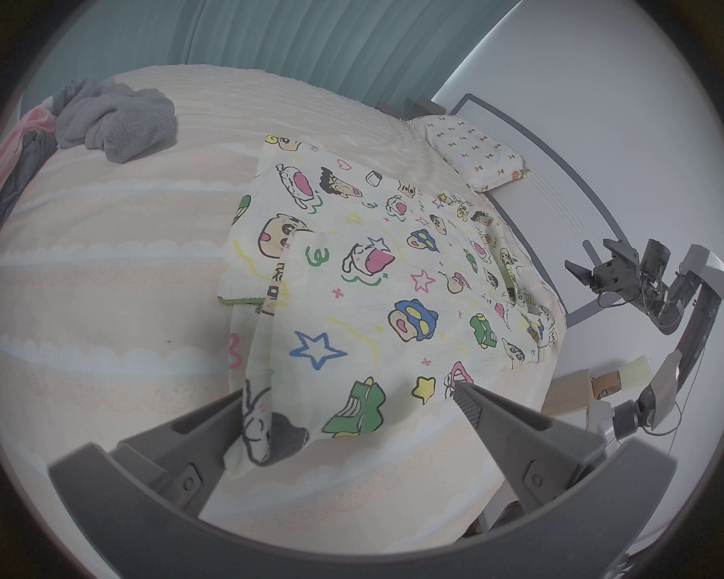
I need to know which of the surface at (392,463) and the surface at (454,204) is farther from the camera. The surface at (454,204)
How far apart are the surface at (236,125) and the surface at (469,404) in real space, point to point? Around 39.9 cm
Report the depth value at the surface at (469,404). Around 7.2 cm
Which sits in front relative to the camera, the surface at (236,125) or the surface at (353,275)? The surface at (353,275)
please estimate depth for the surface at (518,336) Around 25.1 cm
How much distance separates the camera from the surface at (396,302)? Around 15.3 cm
